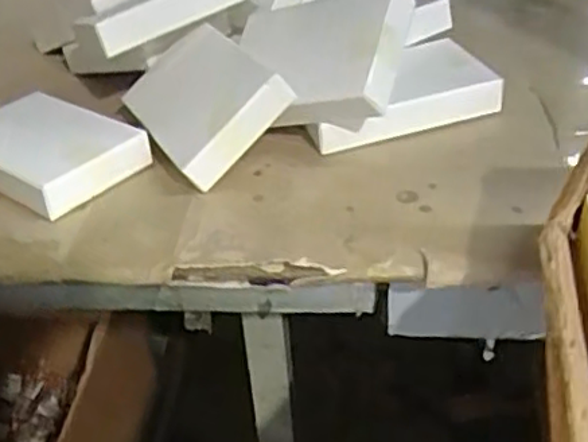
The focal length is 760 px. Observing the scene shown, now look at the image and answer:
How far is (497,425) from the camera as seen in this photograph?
1.122 m

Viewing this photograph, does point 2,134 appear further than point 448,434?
No

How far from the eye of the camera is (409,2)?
424mm

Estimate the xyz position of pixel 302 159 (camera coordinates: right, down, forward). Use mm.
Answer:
(5, -35, 429)

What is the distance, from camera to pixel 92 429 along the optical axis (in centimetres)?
99.4

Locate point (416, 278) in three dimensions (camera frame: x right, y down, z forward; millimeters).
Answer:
(55, 26, 344)

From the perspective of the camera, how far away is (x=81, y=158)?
15.80 inches

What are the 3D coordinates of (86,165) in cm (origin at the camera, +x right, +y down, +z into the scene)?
(-10.9, -2.9, 39.5)

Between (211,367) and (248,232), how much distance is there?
62.1 centimetres

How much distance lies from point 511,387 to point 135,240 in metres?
0.872

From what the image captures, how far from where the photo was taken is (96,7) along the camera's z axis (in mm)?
507

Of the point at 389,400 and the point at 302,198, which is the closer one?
the point at 302,198

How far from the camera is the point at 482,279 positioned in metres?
0.338

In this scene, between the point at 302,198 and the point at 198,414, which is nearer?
the point at 302,198

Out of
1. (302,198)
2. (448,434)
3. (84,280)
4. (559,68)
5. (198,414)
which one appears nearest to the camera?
(84,280)

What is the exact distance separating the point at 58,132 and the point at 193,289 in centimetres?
14.0

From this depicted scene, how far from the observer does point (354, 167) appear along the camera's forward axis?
1.373 feet

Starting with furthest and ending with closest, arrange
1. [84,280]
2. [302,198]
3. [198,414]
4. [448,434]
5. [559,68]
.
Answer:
1. [448,434]
2. [198,414]
3. [559,68]
4. [302,198]
5. [84,280]

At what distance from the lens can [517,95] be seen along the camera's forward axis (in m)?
0.468

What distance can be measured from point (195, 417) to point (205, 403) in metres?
0.027

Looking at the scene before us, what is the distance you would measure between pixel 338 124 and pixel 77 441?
0.737 metres

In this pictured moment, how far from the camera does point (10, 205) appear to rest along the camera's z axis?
1.336 feet

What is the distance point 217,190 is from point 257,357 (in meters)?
0.131
